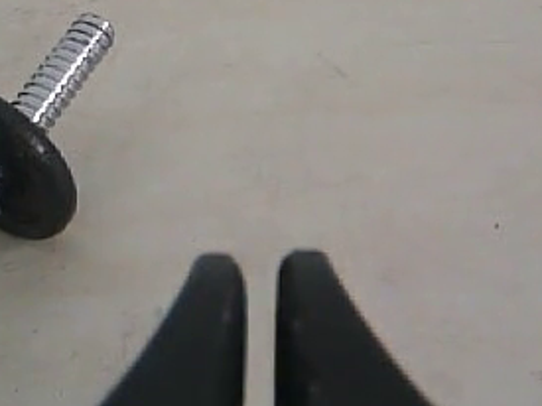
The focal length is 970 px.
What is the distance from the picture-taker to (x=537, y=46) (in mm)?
507

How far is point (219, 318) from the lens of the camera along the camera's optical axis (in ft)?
0.32

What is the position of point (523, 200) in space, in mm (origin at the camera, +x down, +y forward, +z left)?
(-2, 461, -118)

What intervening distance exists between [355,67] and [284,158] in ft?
0.22

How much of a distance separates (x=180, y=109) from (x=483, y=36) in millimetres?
170

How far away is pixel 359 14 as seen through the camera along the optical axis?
544 millimetres

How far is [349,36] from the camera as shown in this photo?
0.54 metres

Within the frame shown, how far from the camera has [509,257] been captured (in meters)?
0.45

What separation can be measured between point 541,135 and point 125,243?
0.21m

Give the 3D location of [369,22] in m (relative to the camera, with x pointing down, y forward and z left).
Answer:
(-0.101, 0.539, -0.056)

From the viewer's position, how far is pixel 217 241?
48.1cm

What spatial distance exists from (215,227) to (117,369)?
0.08 metres

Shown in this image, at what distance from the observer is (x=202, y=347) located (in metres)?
0.09

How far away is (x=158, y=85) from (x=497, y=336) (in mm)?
232

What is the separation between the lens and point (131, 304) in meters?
0.47

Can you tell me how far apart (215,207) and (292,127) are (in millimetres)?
60

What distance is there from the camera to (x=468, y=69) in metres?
0.51

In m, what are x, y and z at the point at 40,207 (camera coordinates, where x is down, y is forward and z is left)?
(0.002, 0.472, 0.111)
